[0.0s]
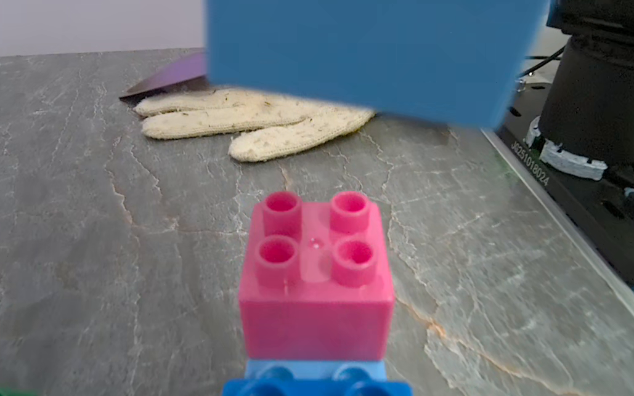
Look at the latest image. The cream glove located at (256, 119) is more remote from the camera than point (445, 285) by 112 millimetres.
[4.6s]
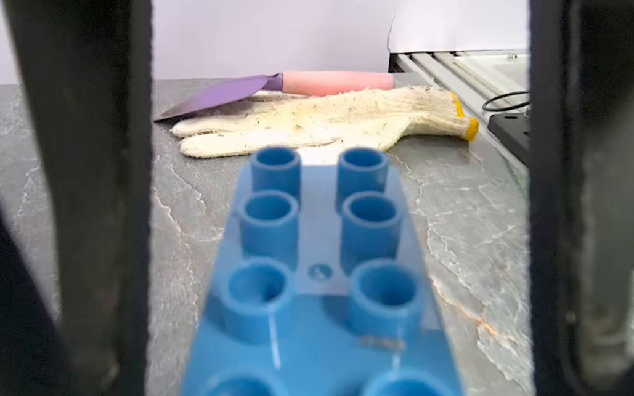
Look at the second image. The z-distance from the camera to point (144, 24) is 72 millimetres.
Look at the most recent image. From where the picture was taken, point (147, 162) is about 73 millimetres away.
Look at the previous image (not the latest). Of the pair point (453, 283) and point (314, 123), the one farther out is point (314, 123).
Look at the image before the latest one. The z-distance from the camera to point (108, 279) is 190 millimetres.
